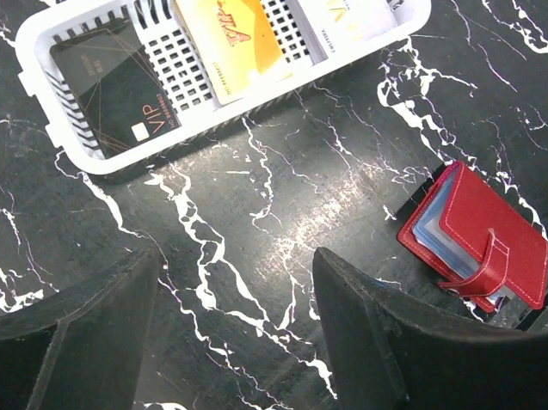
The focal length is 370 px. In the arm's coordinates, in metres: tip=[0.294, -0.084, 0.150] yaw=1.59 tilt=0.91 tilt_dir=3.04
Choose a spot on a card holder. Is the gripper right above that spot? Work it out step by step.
Card holder: pixel (464, 232)
Spot straight below the gripper: (208, 237)
Error right in the picture ≈ 0.182 m
Error up in the picture ≈ 0.005 m
Picture right, in the arm's axes = (cos(yaw), sin(yaw)) = (cos(1.59), sin(1.59)) = (-0.019, 1.000)
Picture up, in the arm's axes = (-sin(yaw), cos(yaw)) = (-1.000, -0.019)
Move = error right × picture right + error up × picture up = 0.182 × (-0.019, 1.000) + 0.005 × (-1.000, -0.019) = (-0.008, 0.182) m
New position = tip + move = (0.294, -0.084) + (-0.008, 0.182) = (0.286, 0.098) m
Distance to move = √((-0.008)² + 0.182²) = 0.182 m
Lined up (within 0.02 m)? 0.182 ≥ 0.02, so no
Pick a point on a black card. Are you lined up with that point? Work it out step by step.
Black card: pixel (100, 59)
Spot straight below the gripper: (208, 237)
Error right in the picture ≈ -0.076 m
Error up in the picture ≈ 0.121 m
Picture right, in the arm's axes = (cos(yaw), sin(yaw)) = (cos(1.59), sin(1.59)) = (-0.019, 1.000)
Picture up, in the arm's axes = (-sin(yaw), cos(yaw)) = (-1.000, -0.019)
Move = error right × picture right + error up × picture up = -0.076 × (-0.019, 1.000) + 0.121 × (-1.000, -0.019) = (-0.120, -0.078) m
New position = tip + move = (0.294, -0.084) + (-0.120, -0.078) = (0.174, -0.162) m
Distance to move = √((-0.120)² + (-0.078)²) = 0.143 m
Lined up (within 0.02 m)? 0.143 ≥ 0.02, so no
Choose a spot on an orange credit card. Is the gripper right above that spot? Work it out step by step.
Orange credit card: pixel (226, 23)
Spot straight below the gripper: (208, 237)
Error right in the picture ≈ 0.010 m
Error up in the picture ≈ 0.151 m
Picture right, in the arm's axes = (cos(yaw), sin(yaw)) = (cos(1.59), sin(1.59)) = (-0.019, 1.000)
Picture up, in the arm's axes = (-sin(yaw), cos(yaw)) = (-1.000, -0.019)
Move = error right × picture right + error up × picture up = 0.010 × (-0.019, 1.000) + 0.151 × (-1.000, -0.019) = (-0.151, 0.007) m
New position = tip + move = (0.294, -0.084) + (-0.151, 0.007) = (0.143, -0.077) m
Distance to move = √((-0.151)² + 0.007²) = 0.151 m
Lined up (within 0.02 m)? 0.151 ≥ 0.02, so no
